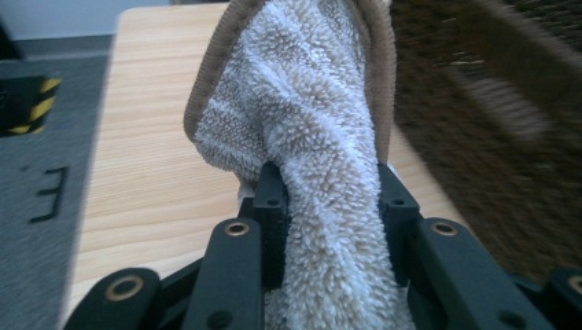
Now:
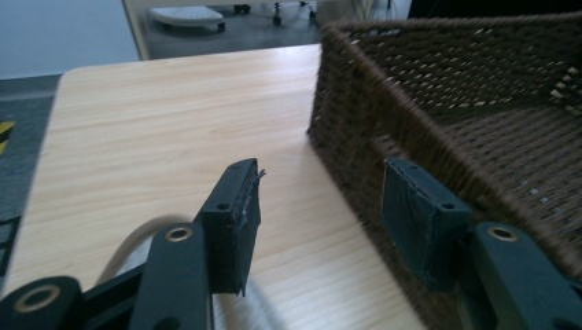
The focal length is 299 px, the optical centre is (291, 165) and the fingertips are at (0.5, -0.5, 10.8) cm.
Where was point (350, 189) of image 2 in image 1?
[414, 127]
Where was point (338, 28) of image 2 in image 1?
out of view
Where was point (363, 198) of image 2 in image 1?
[430, 135]
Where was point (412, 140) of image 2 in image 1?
[504, 55]
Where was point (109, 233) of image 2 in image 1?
[177, 152]
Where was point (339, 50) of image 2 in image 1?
out of view
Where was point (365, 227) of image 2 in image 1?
[429, 166]
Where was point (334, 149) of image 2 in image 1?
[400, 89]
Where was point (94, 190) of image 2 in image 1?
[159, 115]
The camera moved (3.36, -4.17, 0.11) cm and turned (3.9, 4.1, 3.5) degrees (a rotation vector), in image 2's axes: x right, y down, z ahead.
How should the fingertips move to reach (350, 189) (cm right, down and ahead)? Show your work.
Same point in image 1: (414, 127)
Lens distortion: small
Without the rotation = (414, 127) rotated by (-3.9, -4.1, -3.5) degrees = (387, 142)
Shift in y = 142 − 189 = -47 px
Pixels from centre = 142 − 165 = -23 px
Depth = (focal length × move down − pixels from centre × move ahead) / shift = (299 × (-4.17) − (-23) × 0.11) / (-47) = (-1246.83 − (-2.53)) / (-47) = -1244.3 / (-47) = 26.5 cm
Right of the camera = (x − centre x) × depth / focal length = (350 − 291) × 26.5 / 299 = 5.2 cm
Down from the camera = (y − centre y) × depth / focal length = (189 − 165) × 26.5 / 299 = 2.1 cm
Offset = (right, down, depth) − fingertips = (5.2, 2.1, 26.5) − (0.5, -0.5, 10.8) = (4.7, 2.6, 15.7) cm
Would closing now pinch that exact spot? no
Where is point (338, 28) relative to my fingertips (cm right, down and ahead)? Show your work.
Same point in image 1: out of view, so can't triangulate
Estimated depth ≈ 24.6 cm
Right of the camera = (x − centre x) × depth / focal length = (338 − 291) × 24.6 / 299 = 3.9 cm
Down from the camera = (y − centre y) × depth / focal length = (28 − 165) × 24.6 / 299 = -11.3 cm
Offset = (right, down, depth) − fingertips = (3.9, -11.3, 24.6) − (0.5, -0.5, 10.8) = (3.4, -10.8, 13.8) cm
Would closing now pinch that exact spot? no
